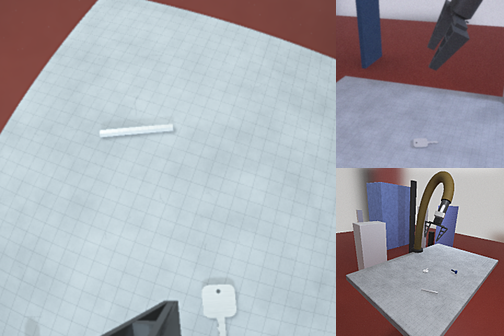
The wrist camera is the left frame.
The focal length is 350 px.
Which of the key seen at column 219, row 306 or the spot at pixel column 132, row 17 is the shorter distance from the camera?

key seen at column 219, row 306

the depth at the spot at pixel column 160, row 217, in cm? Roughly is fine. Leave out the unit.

30

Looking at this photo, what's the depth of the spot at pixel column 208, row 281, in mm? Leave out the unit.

278

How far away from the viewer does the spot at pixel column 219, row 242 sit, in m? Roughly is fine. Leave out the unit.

0.29

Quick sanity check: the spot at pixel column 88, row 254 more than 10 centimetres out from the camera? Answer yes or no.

Yes

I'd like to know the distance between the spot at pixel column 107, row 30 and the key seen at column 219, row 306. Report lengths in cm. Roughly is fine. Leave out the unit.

33

